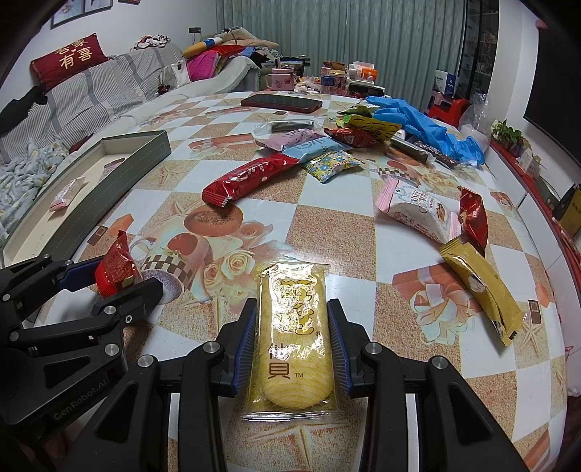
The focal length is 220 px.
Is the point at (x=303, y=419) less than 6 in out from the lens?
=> yes
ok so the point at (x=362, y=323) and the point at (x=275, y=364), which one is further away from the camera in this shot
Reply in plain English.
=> The point at (x=362, y=323), I'd say.
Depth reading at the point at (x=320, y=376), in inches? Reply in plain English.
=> 3.5 in or so.
